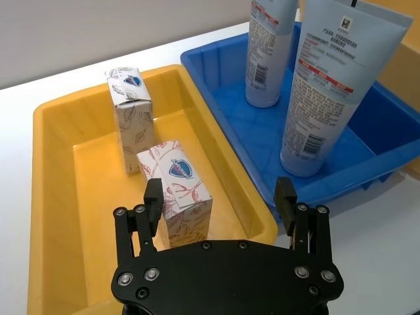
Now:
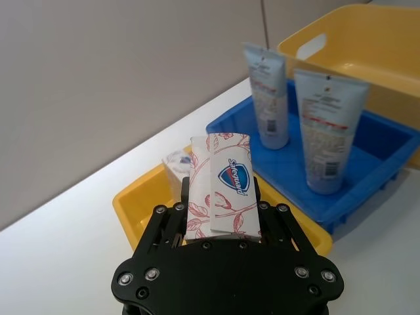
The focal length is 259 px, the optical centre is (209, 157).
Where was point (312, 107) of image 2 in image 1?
[316, 50]
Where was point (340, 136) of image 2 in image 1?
[339, 102]
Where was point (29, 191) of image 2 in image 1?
out of view
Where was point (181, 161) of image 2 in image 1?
[126, 80]
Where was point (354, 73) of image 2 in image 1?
hidden
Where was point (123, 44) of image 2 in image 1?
out of view
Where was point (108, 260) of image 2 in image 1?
[20, 178]
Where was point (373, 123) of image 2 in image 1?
[385, 104]
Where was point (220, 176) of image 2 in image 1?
moved
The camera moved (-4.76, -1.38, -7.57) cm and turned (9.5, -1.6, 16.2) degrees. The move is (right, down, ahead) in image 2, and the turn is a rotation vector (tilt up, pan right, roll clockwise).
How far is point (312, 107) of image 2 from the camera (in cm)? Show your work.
Same point in image 1: (316, 50)
Lens distortion: small
With the camera's turn undone = (316, 50) rotated by (-9.5, 1.6, -16.2) degrees = (291, 71)
Shift in y = 71 - 107 = -36 px
Pixels from centre = 71 - 157 = -86 px
Depth = (focal length * move down - pixels from centre * move ahead) / shift = (259 * (-1.38) - (-86) * (-7.57)) / (-36) = (-357.42 - 651.02) / (-36) = -1008.44 / (-36) = 28.0 cm
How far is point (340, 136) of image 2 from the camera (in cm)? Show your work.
Same point in image 1: (339, 102)
Lens distortion: small
With the camera's turn undone = (339, 102) rotated by (-9.5, 1.6, -16.2) degrees = (329, 111)
Shift in y = 111 - 136 = -25 px
Pixels from centre = 111 - 157 = -46 px
Depth = (focal length * move down - pixels from centre * move ahead) / shift = (259 * (-1.38) - (-46) * (-7.57)) / (-25) = (-357.42 - 348.22) / (-25) = -705.64 / (-25) = 28.2 cm
